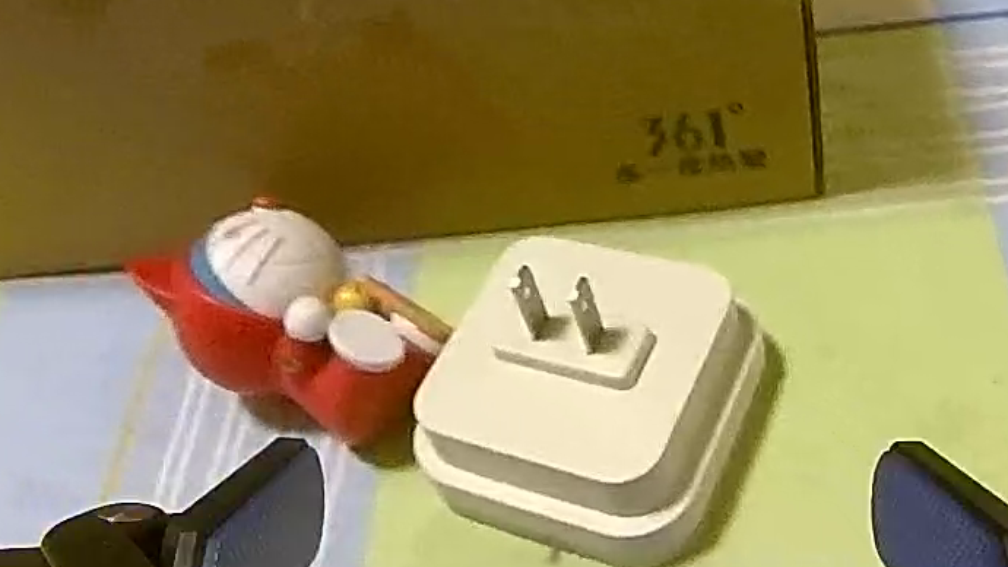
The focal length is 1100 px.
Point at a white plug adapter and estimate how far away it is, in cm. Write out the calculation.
Pixel: (595, 405)
Opposite edges: (443, 345), (741, 444)
Apparent span = sqrt((741 - 443)**2 + (444 - 345)**2) = 314 px
Physical span ~ 6.5 cm
Distance from the camera = focal length * physical span / apparent span = 1100 * 6.5 / 314 = 22.8 cm
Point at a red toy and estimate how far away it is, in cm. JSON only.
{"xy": [284, 313], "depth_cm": 23.5}
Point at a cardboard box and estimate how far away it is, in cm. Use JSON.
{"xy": [310, 8], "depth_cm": 23.2}
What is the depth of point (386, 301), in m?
0.24
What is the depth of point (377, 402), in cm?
23.1
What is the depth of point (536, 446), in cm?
20.6
